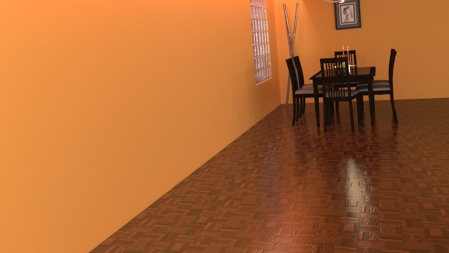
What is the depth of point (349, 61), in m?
5.841
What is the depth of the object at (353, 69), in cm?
614.3
